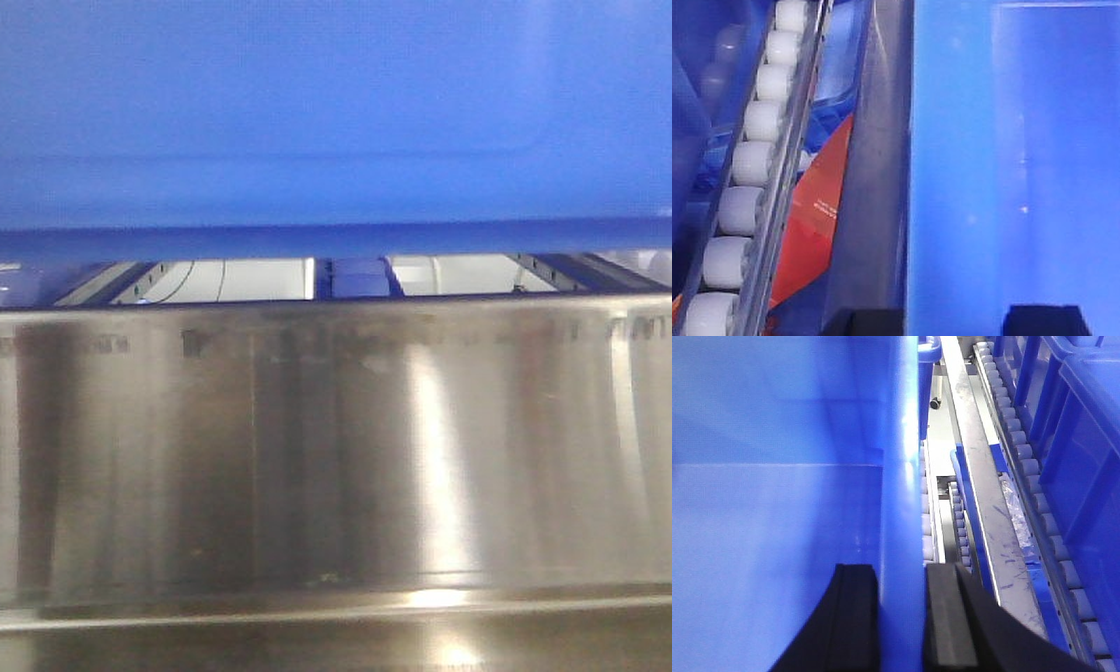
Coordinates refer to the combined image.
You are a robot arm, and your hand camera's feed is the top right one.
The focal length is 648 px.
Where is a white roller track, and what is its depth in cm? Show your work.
Location: (739, 218)
Endpoints: (722, 207), (759, 214)
Apparent size = √((759 - 722)² + (214 - 207)²) = 38 px
Actual size ≈ 2.4 cm
Distance = focal length · actual size / apparent size = 648 · 2.4 / 38 = 40.9 cm
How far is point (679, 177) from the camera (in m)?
0.366
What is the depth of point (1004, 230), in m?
0.298
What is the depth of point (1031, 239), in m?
0.283
